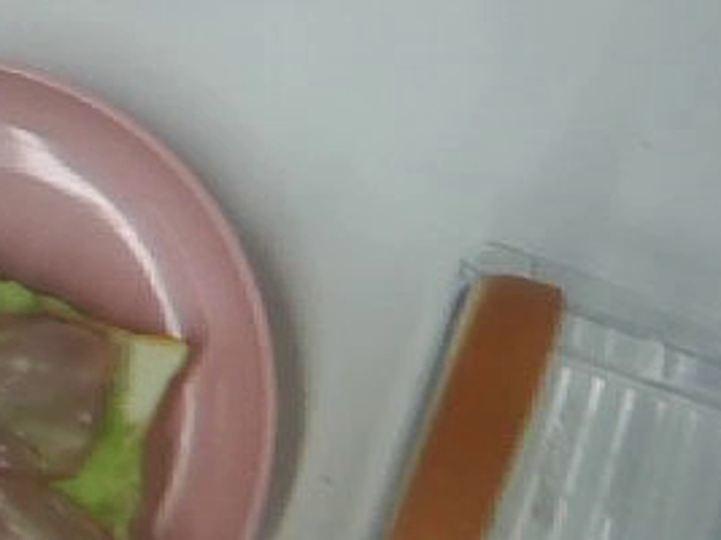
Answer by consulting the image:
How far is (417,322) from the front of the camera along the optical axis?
0.427m

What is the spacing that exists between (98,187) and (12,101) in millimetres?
36

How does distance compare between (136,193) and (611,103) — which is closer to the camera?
(136,193)

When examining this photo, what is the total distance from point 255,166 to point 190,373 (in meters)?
0.068

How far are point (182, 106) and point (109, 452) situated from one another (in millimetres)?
112

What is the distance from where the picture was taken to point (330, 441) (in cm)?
41.7

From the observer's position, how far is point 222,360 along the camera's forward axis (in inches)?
15.98

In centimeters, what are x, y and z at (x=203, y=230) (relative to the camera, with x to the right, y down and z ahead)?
(-4.5, -1.2, 39.6)

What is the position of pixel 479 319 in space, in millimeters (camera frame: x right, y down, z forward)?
(27, 11, 304)

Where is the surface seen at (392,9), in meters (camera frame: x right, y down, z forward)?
(0.011, -0.086, 0.441)

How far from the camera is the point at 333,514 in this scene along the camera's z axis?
41.4cm

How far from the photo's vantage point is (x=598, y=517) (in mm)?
432

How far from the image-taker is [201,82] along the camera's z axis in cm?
42.7

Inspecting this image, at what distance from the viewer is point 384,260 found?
1.405 feet

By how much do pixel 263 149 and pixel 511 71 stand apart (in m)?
0.087

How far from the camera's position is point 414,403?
423 millimetres

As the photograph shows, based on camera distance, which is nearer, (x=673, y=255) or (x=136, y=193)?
(x=136, y=193)

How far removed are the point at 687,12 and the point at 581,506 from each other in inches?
6.75

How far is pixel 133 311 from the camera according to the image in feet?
1.344

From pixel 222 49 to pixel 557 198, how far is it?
0.390 feet
